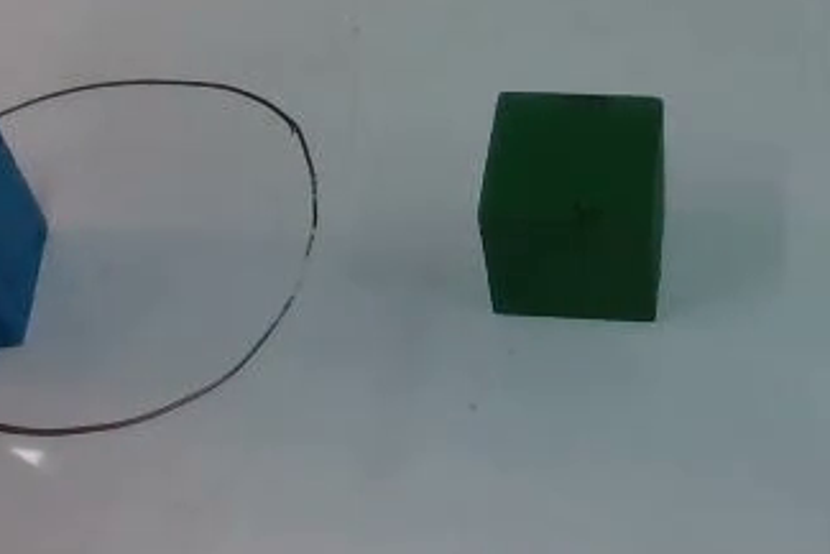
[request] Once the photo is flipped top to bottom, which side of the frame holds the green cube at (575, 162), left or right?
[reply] right
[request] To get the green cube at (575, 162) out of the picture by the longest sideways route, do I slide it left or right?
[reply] left
